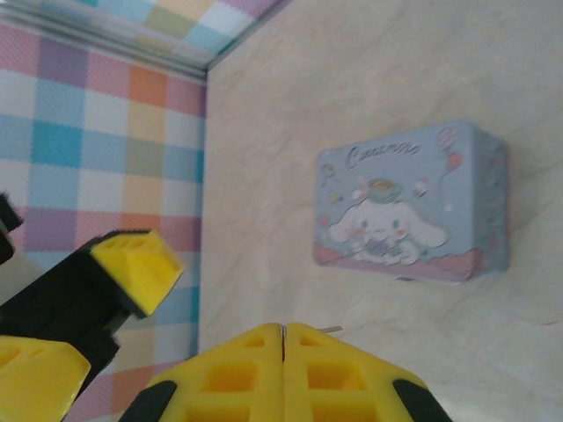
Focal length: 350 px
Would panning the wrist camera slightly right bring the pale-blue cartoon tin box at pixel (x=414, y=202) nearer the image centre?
yes
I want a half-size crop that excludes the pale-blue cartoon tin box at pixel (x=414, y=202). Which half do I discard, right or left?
right
